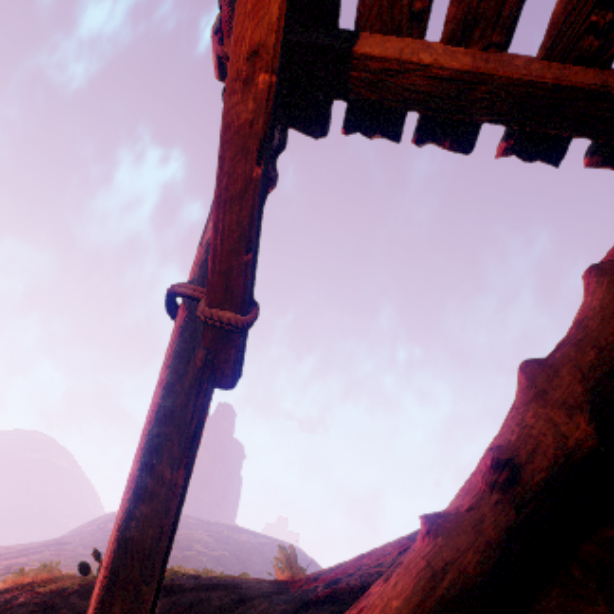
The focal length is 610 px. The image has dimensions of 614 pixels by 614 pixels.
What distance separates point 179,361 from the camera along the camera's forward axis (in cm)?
285

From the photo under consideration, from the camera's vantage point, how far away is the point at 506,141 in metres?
3.57

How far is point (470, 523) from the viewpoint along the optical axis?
2.33m

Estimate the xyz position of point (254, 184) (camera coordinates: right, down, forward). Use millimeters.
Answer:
(-232, -492, 2701)

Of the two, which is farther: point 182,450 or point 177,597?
point 177,597

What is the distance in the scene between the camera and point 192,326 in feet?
9.66

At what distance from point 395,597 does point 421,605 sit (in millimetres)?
115

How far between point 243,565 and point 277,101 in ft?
246

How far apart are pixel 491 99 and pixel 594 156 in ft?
2.31

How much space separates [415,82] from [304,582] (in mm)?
4164

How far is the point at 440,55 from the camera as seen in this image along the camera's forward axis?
10.4 ft

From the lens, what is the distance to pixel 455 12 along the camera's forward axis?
3.11m

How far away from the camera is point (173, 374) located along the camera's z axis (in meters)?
2.82

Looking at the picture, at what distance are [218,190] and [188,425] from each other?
1.04 m

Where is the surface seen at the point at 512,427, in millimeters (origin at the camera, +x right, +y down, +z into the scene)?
(900, 548, 2687)

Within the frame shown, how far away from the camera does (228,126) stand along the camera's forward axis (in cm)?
265

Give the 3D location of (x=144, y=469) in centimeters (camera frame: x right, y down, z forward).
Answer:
(-73, 73, 258)

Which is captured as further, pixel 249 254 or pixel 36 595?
pixel 36 595

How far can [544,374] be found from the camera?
2.88 m

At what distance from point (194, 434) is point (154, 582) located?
0.67 meters
